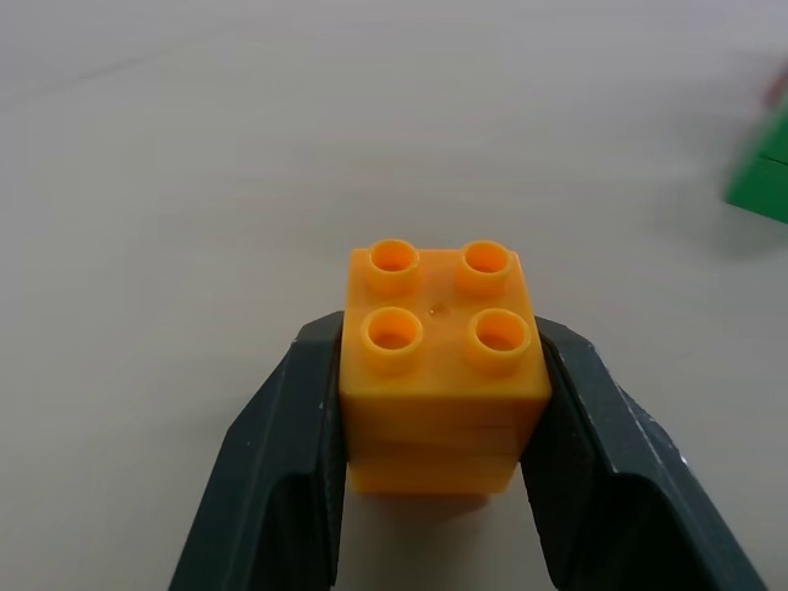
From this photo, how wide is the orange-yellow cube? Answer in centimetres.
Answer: 3.1 cm
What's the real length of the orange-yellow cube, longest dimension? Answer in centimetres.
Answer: 4.8 cm
